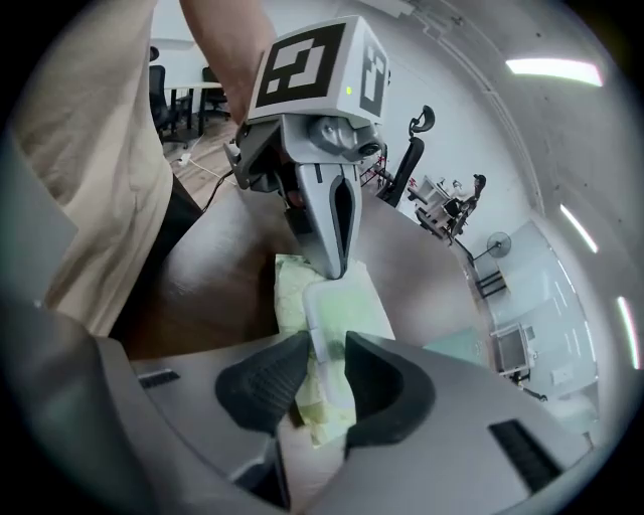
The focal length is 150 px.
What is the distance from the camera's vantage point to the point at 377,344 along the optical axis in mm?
84

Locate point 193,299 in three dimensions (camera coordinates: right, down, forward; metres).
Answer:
(-0.136, 0.042, 0.123)

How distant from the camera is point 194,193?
1.017 meters

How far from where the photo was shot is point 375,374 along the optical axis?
0.069 meters

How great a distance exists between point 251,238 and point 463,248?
18.922 ft

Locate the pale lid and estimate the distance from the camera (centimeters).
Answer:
(342, 297), 13.2 centimeters

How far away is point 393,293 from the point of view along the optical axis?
253 mm

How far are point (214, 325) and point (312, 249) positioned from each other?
122 mm

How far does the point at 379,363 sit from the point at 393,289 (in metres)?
0.214

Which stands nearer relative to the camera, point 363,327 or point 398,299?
point 363,327

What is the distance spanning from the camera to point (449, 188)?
2682 mm

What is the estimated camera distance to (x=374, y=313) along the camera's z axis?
0.453ft

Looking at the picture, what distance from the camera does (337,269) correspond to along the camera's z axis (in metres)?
0.137

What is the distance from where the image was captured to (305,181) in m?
0.088

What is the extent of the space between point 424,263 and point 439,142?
3.450 metres

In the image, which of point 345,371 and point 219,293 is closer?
point 345,371

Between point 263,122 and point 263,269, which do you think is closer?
point 263,122

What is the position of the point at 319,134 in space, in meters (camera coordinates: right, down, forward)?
(-0.004, -0.074, 0.075)
